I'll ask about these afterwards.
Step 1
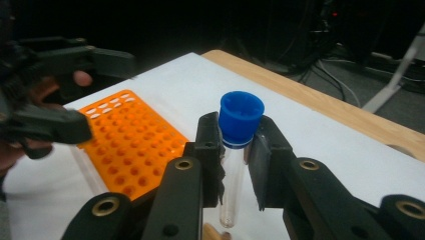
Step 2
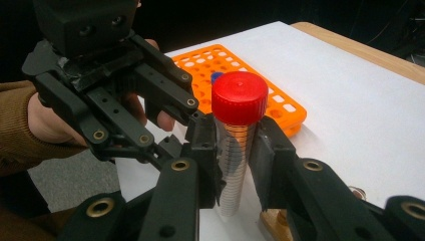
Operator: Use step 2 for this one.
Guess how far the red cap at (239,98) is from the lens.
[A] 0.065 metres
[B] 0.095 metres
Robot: [A] 0.065 metres
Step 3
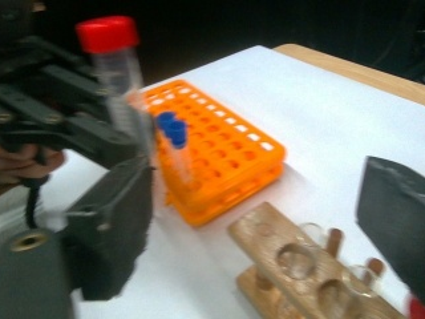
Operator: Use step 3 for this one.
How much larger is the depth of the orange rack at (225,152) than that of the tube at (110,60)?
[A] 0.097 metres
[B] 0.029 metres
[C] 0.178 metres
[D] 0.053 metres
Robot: [C] 0.178 metres
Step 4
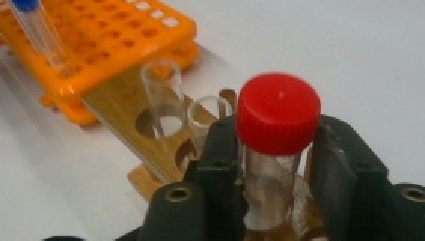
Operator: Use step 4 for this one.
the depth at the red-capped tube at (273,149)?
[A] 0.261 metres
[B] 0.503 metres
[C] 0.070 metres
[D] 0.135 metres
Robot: [C] 0.070 metres
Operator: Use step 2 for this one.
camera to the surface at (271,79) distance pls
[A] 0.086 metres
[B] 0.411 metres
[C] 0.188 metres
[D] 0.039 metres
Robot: [B] 0.411 metres
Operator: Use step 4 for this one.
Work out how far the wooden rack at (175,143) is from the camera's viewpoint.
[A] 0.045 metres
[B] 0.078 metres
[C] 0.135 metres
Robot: [C] 0.135 metres
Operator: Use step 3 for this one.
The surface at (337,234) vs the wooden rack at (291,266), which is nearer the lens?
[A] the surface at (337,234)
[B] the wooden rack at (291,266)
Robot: [B] the wooden rack at (291,266)
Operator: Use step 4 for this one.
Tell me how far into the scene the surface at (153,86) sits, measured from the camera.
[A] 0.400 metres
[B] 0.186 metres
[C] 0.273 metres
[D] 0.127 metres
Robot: [D] 0.127 metres
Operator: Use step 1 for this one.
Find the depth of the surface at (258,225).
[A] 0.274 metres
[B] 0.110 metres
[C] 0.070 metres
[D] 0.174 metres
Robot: [A] 0.274 metres
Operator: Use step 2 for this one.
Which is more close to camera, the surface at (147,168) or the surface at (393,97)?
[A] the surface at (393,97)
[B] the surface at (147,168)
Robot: [B] the surface at (147,168)
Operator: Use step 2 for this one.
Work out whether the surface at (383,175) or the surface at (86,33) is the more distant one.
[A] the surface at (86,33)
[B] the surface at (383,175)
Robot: [B] the surface at (383,175)
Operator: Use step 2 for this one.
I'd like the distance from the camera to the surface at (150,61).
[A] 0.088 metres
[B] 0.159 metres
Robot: [B] 0.159 metres
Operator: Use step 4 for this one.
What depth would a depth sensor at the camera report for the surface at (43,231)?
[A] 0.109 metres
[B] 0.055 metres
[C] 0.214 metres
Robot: [C] 0.214 metres
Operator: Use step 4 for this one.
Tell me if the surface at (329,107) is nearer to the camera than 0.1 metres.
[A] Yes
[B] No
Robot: [B] No
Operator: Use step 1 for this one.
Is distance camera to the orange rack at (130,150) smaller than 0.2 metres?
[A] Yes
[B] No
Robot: [B] No
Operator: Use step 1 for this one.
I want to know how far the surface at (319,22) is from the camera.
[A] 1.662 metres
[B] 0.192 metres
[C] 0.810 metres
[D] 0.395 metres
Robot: [A] 1.662 metres
